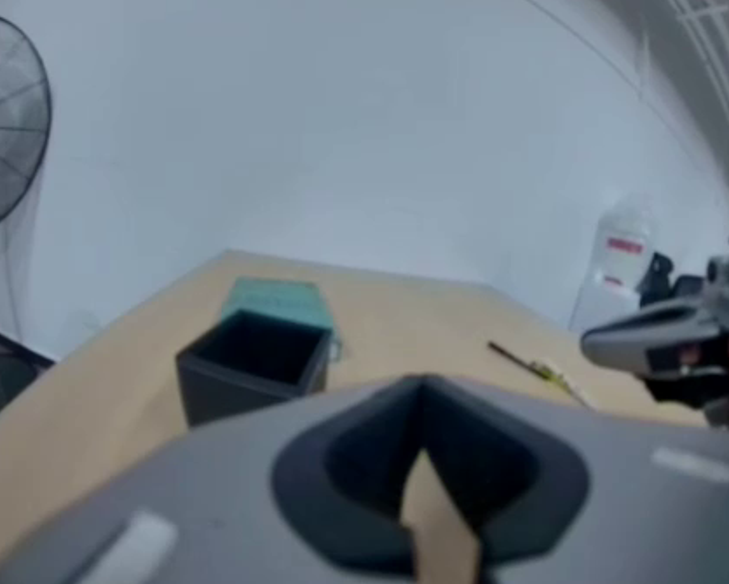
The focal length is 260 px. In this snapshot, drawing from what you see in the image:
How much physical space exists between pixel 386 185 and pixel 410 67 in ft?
1.44

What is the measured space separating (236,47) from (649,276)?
7.555 feet

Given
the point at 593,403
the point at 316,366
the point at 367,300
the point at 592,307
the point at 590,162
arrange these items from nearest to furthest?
1. the point at 316,366
2. the point at 593,403
3. the point at 367,300
4. the point at 590,162
5. the point at 592,307

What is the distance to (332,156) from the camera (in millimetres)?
775

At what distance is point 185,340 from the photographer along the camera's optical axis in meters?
0.36

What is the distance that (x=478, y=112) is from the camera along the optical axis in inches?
30.14

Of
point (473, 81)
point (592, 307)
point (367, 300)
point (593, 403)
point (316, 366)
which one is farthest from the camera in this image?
point (592, 307)

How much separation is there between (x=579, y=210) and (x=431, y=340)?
1118 mm

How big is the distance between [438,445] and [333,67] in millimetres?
975

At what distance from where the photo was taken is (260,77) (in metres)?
0.66

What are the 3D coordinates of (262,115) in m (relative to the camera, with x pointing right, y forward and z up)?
(-0.343, 0.704, 0.530)

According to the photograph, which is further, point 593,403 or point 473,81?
point 473,81

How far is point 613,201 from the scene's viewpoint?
0.97m

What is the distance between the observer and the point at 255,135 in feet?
2.37

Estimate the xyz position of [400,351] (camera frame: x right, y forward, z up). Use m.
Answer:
(0.058, 0.442, -0.101)

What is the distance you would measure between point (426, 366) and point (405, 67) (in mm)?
925

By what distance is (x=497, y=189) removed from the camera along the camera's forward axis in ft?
2.87

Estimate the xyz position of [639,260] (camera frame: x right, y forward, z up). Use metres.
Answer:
(1.276, 0.825, 0.092)

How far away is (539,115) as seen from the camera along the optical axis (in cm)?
78.4

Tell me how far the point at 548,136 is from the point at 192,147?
1.37m

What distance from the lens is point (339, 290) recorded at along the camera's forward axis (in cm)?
67.9

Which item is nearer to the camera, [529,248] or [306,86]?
[306,86]
